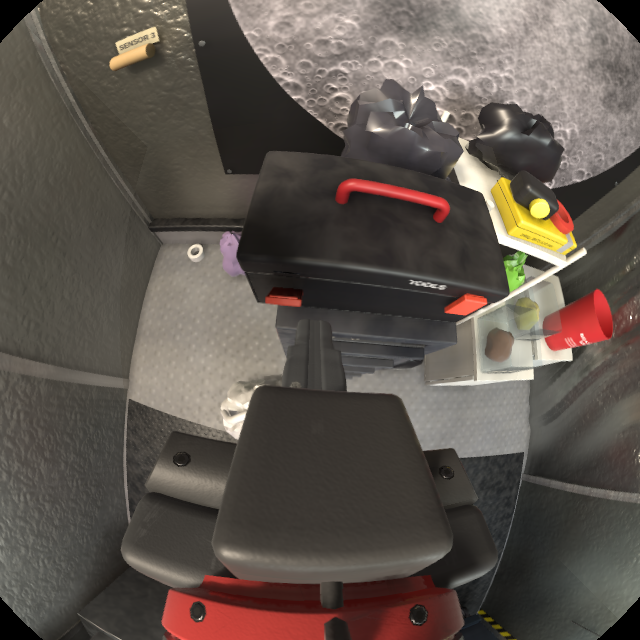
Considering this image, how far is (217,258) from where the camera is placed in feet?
4.117

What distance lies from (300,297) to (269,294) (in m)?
0.032

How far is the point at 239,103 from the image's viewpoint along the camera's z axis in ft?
1.679

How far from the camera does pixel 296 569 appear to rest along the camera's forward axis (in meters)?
0.019

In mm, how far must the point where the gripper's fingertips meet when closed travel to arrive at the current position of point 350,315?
212

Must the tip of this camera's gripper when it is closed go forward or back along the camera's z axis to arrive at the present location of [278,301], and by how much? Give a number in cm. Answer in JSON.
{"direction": "forward", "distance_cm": 8.1}

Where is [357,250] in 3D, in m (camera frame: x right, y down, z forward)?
(0.037, -0.069, 0.246)

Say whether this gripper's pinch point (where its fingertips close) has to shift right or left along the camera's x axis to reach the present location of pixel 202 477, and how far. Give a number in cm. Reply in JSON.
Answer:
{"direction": "left", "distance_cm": 2.2}

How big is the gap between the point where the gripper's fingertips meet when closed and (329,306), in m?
0.193

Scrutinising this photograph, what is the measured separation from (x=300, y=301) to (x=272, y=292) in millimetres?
36

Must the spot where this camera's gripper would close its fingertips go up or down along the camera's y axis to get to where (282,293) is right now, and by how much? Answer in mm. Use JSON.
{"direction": "up", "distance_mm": 35}

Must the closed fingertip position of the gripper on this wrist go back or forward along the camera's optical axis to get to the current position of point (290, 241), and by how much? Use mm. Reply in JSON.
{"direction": "forward", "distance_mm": 74}

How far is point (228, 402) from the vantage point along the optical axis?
0.790m

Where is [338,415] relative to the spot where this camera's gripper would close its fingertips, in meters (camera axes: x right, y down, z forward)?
(0.008, 0.009, -0.125)

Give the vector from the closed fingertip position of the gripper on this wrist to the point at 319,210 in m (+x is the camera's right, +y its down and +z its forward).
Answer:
(0.004, -0.125, 0.088)

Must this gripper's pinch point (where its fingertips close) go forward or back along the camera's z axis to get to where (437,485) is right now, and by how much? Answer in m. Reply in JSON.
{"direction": "back", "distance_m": 0.119}

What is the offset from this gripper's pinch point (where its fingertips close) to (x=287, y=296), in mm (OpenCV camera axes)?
(-28, -31, 81)

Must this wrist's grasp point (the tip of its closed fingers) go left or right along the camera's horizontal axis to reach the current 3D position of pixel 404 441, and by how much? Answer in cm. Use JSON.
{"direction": "right", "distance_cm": 1.9}

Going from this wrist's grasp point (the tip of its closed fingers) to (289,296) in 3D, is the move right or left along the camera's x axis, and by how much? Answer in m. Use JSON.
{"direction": "left", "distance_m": 0.026}

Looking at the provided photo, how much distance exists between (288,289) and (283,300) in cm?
4.1
